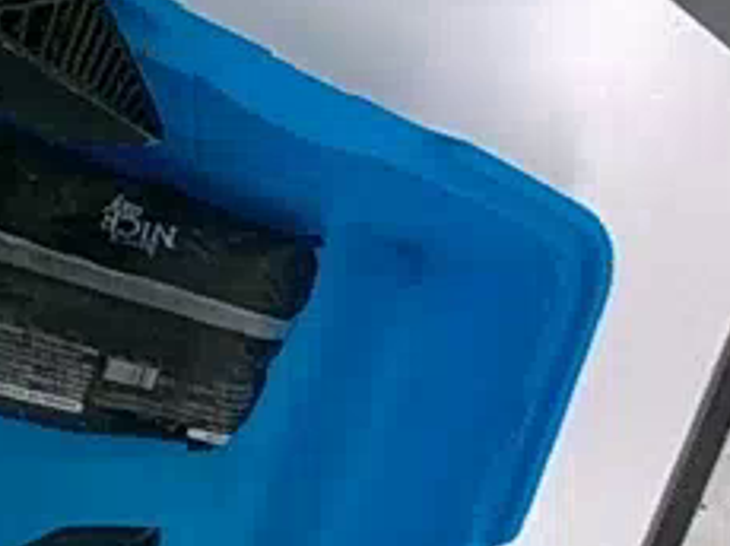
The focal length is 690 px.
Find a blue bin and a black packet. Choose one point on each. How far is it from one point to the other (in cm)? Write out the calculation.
Blue bin: pixel (338, 522), depth ~ 28.5 cm
Black packet: pixel (80, 306), depth ~ 19.4 cm
Offset across the image ~ 10.7 cm
Depth offset = 28.5 - 19.4 = 9.1 cm
Straight-line distance = sqrt(offset across the image**2 + depth offset**2) = sqrt(10.7**2 + 9.1**2) = 14.0 cm
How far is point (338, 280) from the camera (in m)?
0.279
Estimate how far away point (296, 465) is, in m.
0.284
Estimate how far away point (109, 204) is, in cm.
19.6
